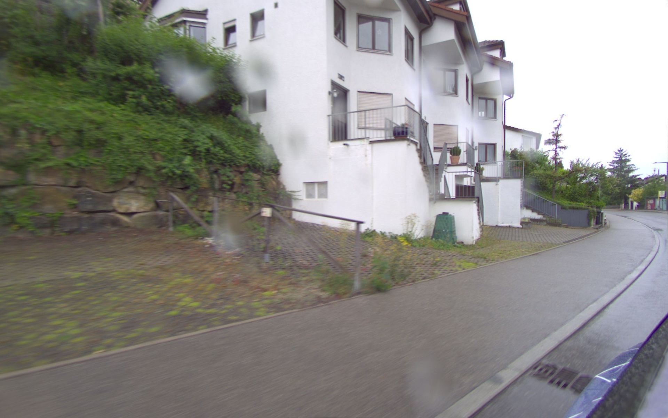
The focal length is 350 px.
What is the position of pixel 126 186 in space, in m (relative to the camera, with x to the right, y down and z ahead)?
(-5.02, -0.43, 8.55)

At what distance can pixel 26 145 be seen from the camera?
735 centimetres

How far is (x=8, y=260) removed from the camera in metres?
5.53

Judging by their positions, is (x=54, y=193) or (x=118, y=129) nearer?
(x=54, y=193)

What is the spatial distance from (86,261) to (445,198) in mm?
10715

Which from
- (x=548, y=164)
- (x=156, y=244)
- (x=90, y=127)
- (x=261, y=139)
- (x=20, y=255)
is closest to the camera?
(x=20, y=255)

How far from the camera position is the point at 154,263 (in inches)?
236

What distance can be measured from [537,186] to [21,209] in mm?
28379

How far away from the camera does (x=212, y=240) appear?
294 inches

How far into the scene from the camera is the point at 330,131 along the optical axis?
36.8 ft

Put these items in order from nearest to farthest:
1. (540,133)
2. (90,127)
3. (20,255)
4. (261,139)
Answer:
1. (20,255)
2. (90,127)
3. (261,139)
4. (540,133)

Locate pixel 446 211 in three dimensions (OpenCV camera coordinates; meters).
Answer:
(4.02, 0.21, 11.86)

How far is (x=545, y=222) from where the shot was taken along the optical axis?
2149cm

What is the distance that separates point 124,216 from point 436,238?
9.15 meters

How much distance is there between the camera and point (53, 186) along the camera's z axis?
7.44m

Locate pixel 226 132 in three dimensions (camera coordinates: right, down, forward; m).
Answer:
(-3.42, -2.32, 11.45)

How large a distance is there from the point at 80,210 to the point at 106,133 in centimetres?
193

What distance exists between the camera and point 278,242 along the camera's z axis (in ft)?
26.6

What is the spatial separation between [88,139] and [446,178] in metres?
11.6

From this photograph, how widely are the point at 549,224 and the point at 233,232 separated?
20110mm

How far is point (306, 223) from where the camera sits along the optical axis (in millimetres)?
11524

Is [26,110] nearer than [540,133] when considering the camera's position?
Yes
